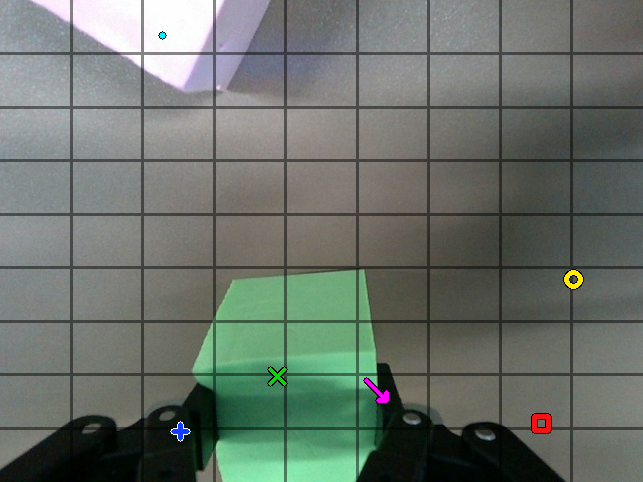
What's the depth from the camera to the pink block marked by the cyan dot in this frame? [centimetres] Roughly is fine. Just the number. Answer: 9
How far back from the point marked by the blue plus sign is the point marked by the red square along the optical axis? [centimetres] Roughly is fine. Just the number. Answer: 11
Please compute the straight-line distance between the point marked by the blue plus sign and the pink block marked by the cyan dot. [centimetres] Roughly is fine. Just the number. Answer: 10
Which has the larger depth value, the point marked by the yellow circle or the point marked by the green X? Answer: point marked by the yellow circle
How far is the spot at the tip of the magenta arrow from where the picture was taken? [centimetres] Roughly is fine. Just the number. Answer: 13
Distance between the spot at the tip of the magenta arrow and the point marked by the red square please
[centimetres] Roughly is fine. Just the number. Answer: 14
